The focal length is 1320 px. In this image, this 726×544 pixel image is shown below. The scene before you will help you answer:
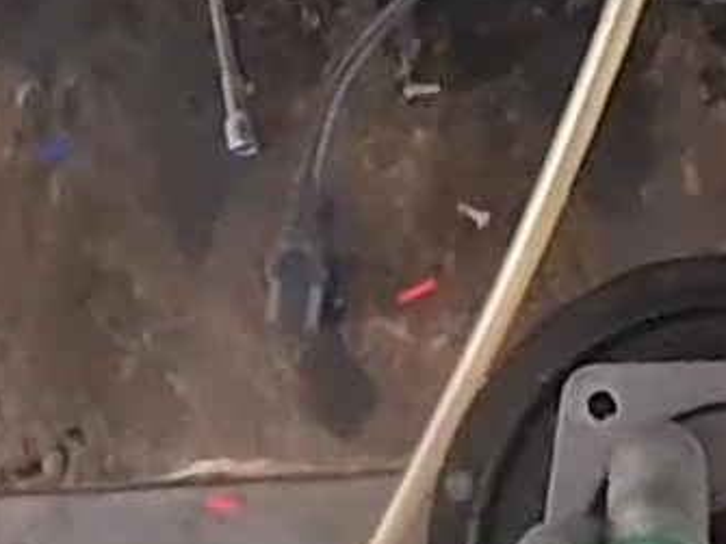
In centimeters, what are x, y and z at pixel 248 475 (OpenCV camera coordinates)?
(-4.8, 8.6, 57.9)

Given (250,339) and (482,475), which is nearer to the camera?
(482,475)

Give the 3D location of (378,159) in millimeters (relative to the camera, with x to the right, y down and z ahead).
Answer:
(7, -51, 590)

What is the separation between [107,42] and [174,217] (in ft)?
0.302

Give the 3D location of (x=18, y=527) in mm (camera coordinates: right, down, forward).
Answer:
(-144, 106, 578)

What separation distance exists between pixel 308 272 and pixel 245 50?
0.375ft

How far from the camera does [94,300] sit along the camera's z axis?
1.953ft

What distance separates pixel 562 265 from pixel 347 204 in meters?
0.098

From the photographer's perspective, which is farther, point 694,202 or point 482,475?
point 694,202

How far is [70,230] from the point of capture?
1.981ft

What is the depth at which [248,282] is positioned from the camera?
590 millimetres

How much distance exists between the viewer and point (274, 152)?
59.5cm

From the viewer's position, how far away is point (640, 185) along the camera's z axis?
575 millimetres

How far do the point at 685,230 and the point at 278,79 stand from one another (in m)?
0.196

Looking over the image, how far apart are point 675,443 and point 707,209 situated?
0.312m

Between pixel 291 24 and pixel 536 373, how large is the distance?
0.331m

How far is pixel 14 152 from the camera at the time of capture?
61.1 centimetres

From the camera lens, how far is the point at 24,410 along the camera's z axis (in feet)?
1.926

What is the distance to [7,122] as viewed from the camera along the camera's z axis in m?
0.614

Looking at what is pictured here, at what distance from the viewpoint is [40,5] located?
0.624 meters
